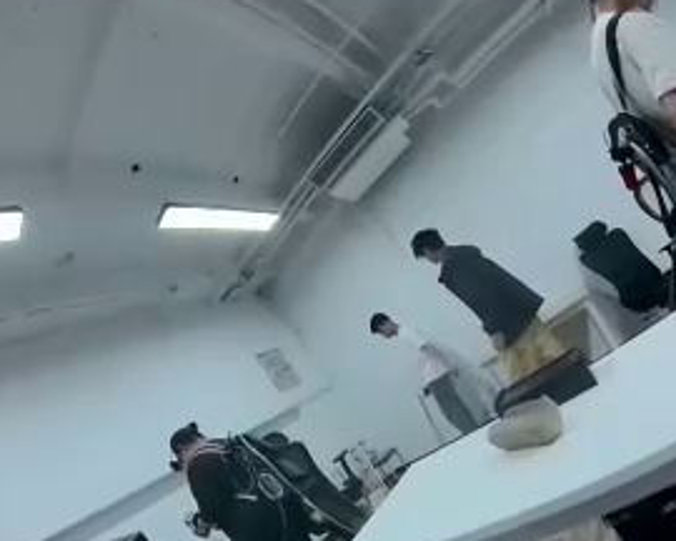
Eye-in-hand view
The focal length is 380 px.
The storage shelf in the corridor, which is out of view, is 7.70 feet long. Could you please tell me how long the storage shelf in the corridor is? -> The storage shelf in the corridor is 7.70 feet long.
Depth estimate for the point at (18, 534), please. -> Estimated at 1.60 metres.
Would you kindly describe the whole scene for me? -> The photo shows a tilted view of a white-walled room with several people standing around, some of them looking down. A white tabletop with a rounded beige object and a dark object on it fills the lower right. There are also office chairs, and pipes and lights run along the ceiling.
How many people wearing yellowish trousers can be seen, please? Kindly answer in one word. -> One
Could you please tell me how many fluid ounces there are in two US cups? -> There are 16 US fluid ounces in two US cups.
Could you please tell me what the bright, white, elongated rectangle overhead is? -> It is a ceiling light that is switched on.
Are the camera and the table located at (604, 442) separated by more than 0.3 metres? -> Yes.
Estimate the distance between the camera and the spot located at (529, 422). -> Roughly 0.66 metres.
